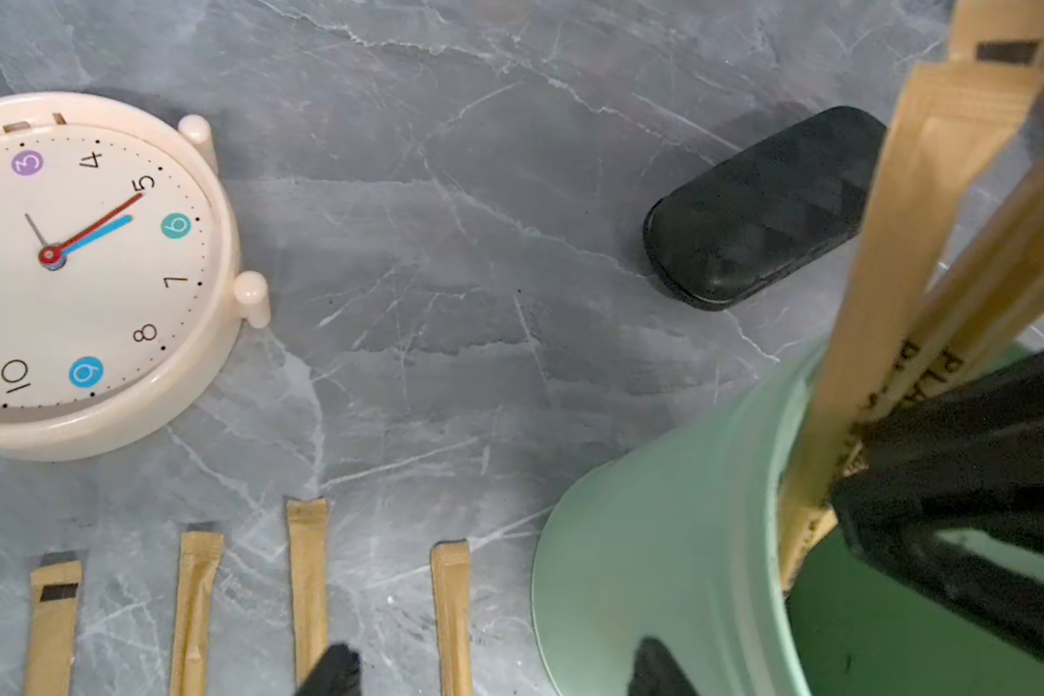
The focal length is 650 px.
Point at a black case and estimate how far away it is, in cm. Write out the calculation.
Location: (765, 201)
Endpoints: (742, 150), (806, 264)
Span in pixels = √((806 - 742)² + (264 - 150)²) = 131 px
True span ≈ 5.8 cm
Distance = focal length · true span / span in pixels = 650 · 5.8 / 131 = 28.8 cm
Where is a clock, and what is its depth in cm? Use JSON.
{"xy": [40, 274], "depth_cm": 22.8}
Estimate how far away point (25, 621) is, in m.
0.213
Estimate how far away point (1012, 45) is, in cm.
8.6
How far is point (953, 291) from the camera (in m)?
0.105
